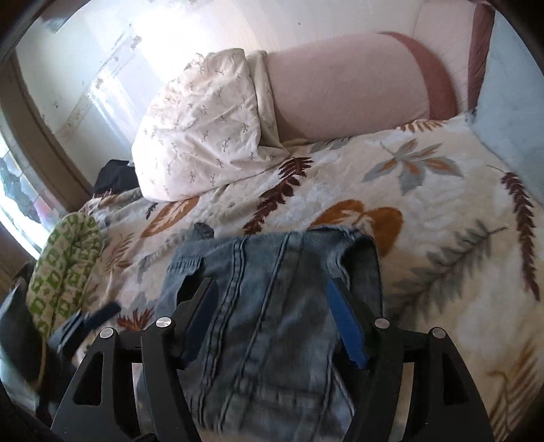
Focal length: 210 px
Which is nearer to the camera, would you say: the point at [436, 283] or the point at [407, 239]?
The point at [436, 283]

Quick one: the point at [401, 211] or the point at [443, 284], which is farther out from the camera?
The point at [401, 211]

whats closer to the camera the point at [281, 254] or the point at [272, 150]
The point at [281, 254]

